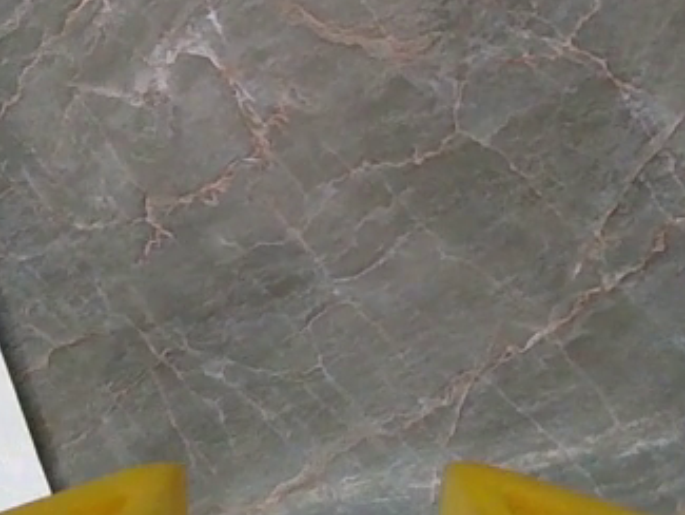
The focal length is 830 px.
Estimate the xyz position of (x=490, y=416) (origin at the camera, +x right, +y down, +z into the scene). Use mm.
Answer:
(30, 33, 175)

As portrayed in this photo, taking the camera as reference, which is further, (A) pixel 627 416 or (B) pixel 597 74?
(A) pixel 627 416

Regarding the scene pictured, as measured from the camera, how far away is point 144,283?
0.602 ft

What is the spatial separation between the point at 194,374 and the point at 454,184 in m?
0.074

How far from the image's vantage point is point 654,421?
6.61 inches

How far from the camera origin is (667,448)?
169mm

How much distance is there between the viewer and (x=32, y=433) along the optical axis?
0.205 metres

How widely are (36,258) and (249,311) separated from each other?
52 mm

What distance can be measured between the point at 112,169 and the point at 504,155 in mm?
83

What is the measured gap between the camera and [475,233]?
16.3cm

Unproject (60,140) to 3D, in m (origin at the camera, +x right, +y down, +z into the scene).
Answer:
(-0.062, -0.026, 0.176)

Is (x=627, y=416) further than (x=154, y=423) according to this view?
No

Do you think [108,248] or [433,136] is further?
[108,248]

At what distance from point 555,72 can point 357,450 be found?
0.299 feet

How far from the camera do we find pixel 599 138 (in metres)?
0.152

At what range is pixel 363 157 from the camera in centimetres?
16.3

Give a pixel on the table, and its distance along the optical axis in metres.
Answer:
[475, 9], 0.149 metres

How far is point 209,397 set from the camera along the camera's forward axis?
18.9 centimetres
